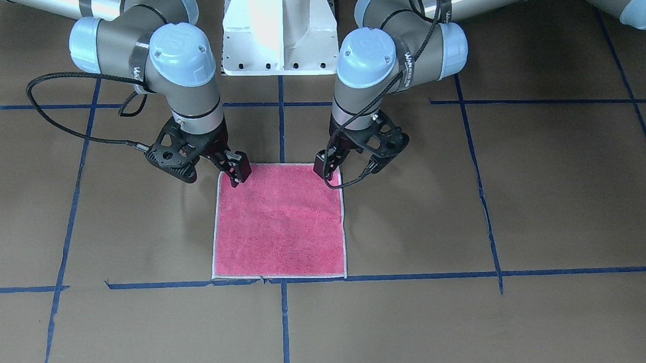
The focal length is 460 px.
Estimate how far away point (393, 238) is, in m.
0.880
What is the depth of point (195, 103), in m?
0.638
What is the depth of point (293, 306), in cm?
81.5
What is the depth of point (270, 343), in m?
0.789
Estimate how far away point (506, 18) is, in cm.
113.1
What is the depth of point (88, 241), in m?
0.848
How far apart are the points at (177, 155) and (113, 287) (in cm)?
29.3
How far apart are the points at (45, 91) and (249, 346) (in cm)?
70.3
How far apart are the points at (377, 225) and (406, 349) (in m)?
0.237
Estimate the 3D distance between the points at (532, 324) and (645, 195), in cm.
38.7
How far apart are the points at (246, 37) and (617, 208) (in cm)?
86.7
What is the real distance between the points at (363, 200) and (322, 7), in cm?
45.3
